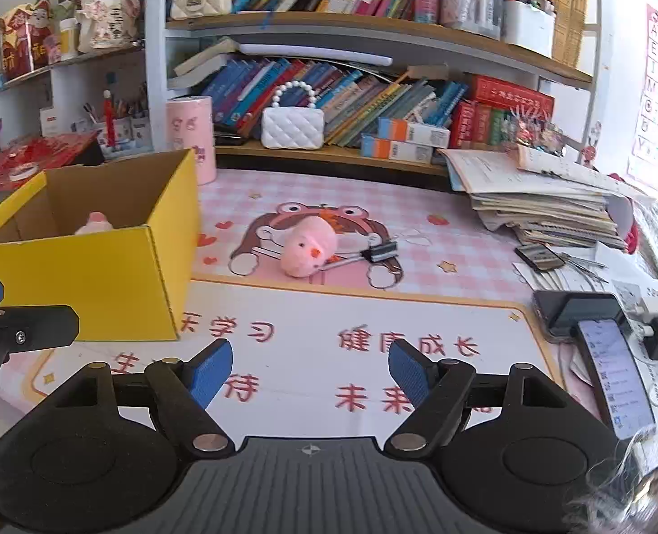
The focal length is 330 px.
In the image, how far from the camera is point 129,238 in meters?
0.212

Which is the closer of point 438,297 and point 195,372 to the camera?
point 195,372

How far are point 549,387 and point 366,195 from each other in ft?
1.777

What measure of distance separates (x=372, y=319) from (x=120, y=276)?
23.4cm

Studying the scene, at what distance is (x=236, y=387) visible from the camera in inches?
9.84

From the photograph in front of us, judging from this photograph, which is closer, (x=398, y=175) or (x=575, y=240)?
(x=575, y=240)

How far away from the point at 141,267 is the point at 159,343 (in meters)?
0.086

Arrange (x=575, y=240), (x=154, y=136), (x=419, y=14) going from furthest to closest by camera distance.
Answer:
(x=154, y=136) > (x=419, y=14) > (x=575, y=240)

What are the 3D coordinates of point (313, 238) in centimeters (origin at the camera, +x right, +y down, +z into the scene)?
(-1.7, -3.1, 36.2)

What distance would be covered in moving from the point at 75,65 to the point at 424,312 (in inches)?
43.45

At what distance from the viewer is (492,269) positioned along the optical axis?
42.4 centimetres

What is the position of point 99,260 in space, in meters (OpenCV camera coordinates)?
(-0.174, -0.005, 0.214)

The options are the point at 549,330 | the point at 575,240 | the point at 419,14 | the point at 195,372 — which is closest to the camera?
the point at 195,372

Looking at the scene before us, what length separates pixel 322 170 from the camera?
0.679m

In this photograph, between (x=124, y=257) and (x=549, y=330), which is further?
(x=549, y=330)

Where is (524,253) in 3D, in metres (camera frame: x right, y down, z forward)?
(0.303, -0.020, 0.459)

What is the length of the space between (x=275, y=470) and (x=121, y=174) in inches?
17.44

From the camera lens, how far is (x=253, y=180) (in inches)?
24.10

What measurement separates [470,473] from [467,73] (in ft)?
2.803

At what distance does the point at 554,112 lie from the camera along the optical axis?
0.604 meters

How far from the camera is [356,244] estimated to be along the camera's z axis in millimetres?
444

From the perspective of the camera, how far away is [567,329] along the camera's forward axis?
311 mm

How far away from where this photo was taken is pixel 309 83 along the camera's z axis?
63.3cm
